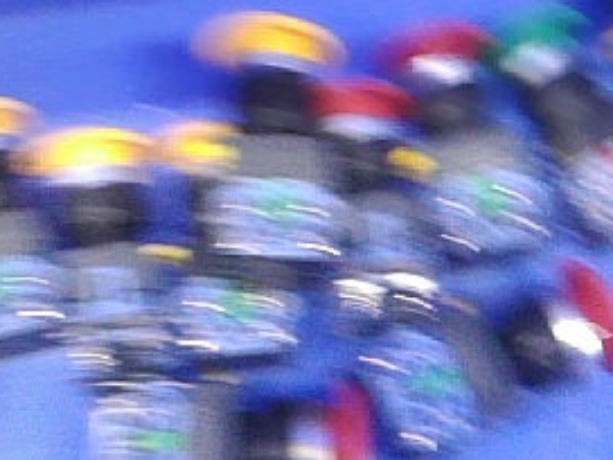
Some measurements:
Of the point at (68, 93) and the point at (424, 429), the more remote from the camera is the point at (68, 93).
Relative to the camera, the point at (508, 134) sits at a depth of 0.357 m.
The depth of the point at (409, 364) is 0.328 m.
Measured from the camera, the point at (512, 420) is 0.344 m away.
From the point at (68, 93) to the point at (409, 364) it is 0.152 m.
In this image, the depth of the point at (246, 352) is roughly 0.330 m.
